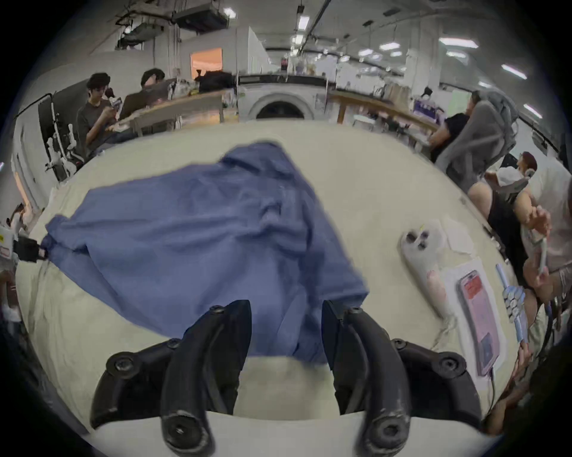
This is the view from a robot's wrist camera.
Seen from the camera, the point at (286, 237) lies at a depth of 18.7 centimeters.
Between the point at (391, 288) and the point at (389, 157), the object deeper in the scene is the point at (389, 157).
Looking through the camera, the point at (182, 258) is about 16.7 centimeters away.
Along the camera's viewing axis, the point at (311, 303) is 14.0 centimeters out.
